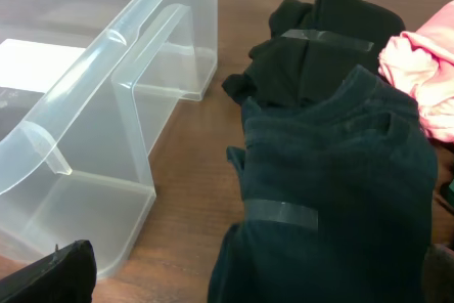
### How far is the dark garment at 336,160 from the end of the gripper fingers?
138 millimetres

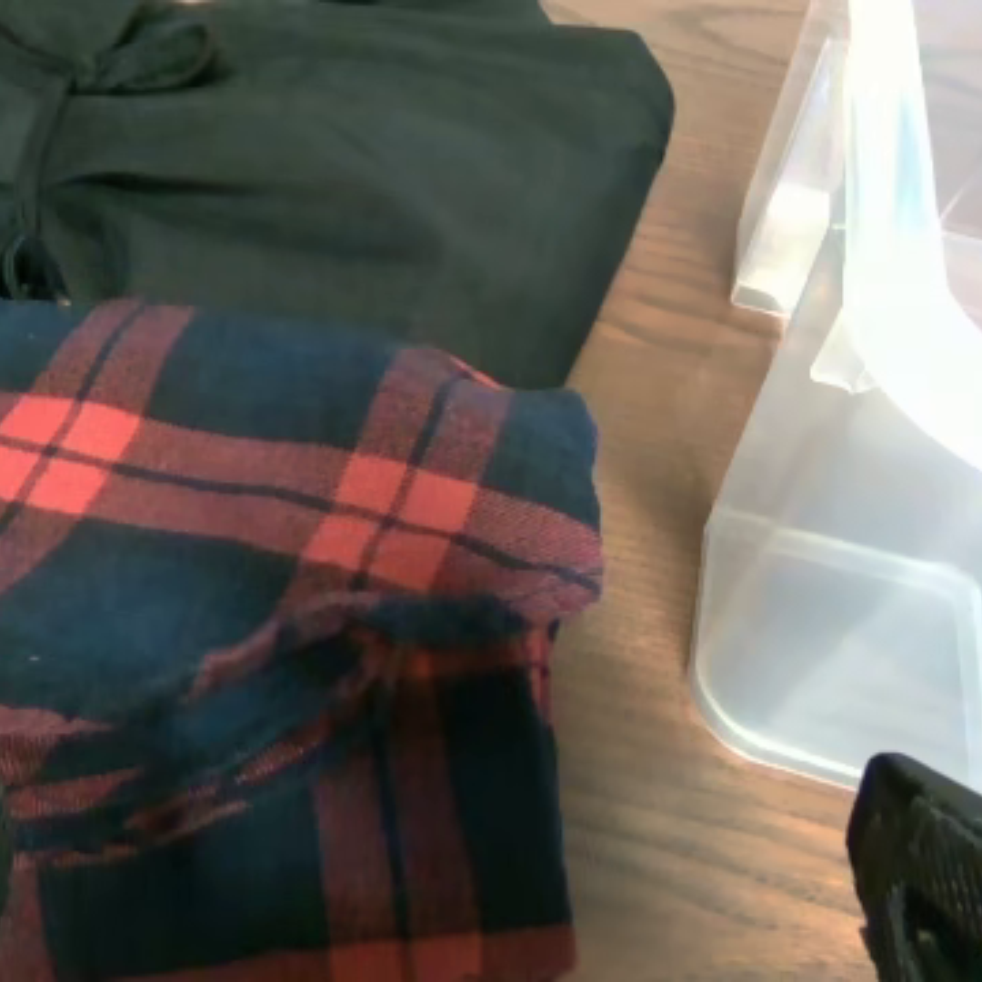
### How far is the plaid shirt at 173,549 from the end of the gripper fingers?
102 millimetres

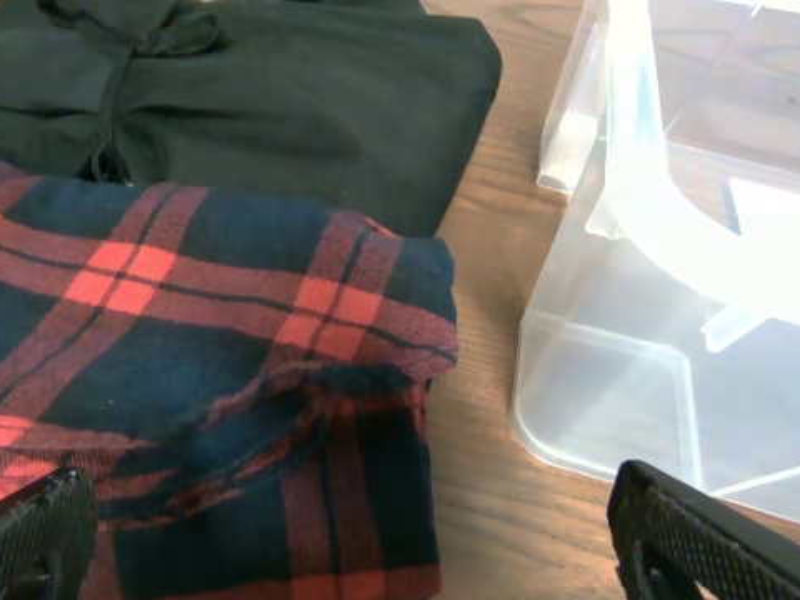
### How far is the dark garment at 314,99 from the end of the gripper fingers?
210 millimetres

